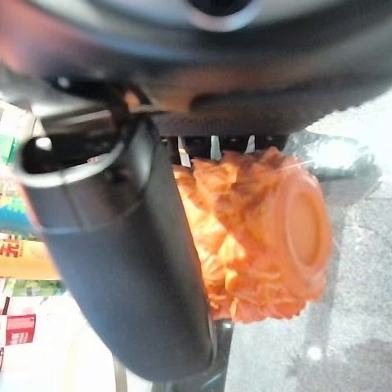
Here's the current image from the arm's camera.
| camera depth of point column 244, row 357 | 0.192 metres |
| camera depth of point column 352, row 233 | 0.149 metres |
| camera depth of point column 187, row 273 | 0.065 metres |
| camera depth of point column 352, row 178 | 0.156 metres |
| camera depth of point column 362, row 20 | 0.039 metres |
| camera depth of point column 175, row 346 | 0.073 metres |
